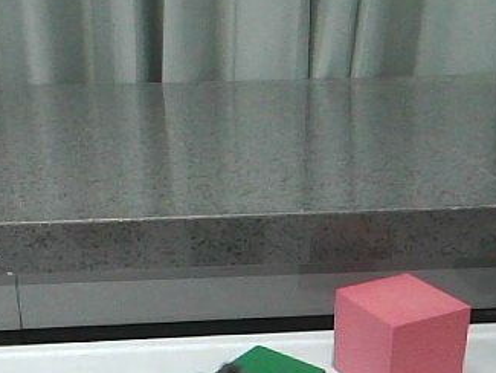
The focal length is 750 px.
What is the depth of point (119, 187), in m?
0.597
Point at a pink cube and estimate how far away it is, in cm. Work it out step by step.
Pixel: (402, 329)
Opposite edges: (334, 340), (466, 340)
Size in the image = 466 - 334 = 132 px
Physical size ≈ 8.3 cm
Depth = focal length · physical size / size in the image = 750 · 8.3 / 132 = 47.2 cm
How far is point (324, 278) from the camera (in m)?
0.556
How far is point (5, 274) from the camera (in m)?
0.531
